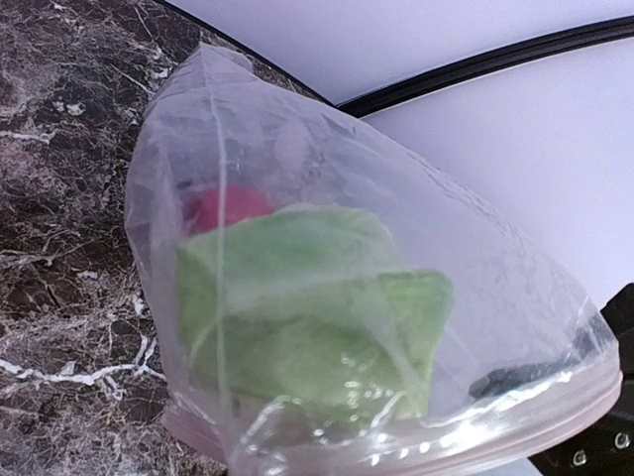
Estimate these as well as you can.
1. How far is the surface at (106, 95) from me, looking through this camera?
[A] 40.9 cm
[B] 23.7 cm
B
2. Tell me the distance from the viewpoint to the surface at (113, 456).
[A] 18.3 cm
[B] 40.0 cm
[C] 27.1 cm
A
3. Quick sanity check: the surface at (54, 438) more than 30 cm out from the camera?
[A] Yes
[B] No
B
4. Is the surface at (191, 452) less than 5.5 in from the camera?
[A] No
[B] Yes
A
